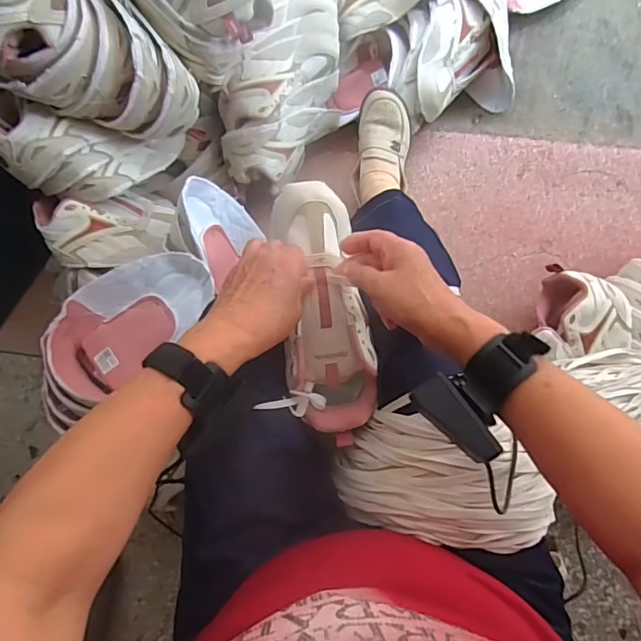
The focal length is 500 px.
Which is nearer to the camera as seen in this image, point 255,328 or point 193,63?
point 255,328

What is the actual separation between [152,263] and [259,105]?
0.329 meters

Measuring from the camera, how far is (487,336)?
35.1 centimetres

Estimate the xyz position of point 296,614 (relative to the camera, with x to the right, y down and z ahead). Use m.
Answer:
(-0.013, 0.164, 0.280)

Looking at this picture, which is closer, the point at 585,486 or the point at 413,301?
the point at 585,486

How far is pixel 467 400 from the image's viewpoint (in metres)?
0.359

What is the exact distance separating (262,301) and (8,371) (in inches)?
32.86

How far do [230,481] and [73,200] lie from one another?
473 millimetres

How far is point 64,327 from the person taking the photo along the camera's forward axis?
0.624 metres

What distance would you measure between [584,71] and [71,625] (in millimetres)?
1170

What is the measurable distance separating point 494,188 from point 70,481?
861 mm

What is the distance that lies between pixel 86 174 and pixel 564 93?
88.3 centimetres

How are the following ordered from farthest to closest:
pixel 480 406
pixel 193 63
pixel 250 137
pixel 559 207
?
1. pixel 559 207
2. pixel 250 137
3. pixel 193 63
4. pixel 480 406

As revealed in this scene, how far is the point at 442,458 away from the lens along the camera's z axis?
434mm

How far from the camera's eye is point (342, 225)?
497 mm

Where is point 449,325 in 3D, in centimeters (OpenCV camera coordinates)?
(9.3, 0.3, 36.1)

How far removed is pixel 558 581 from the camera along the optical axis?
0.458 metres

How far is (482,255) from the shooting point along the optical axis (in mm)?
916

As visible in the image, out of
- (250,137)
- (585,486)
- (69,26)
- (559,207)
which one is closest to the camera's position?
(585,486)

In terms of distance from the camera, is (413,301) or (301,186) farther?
(301,186)

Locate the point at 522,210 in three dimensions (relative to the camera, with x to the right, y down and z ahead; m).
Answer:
(0.371, -0.202, 0.922)

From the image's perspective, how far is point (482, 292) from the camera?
0.911m

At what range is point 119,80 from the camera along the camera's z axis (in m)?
0.626
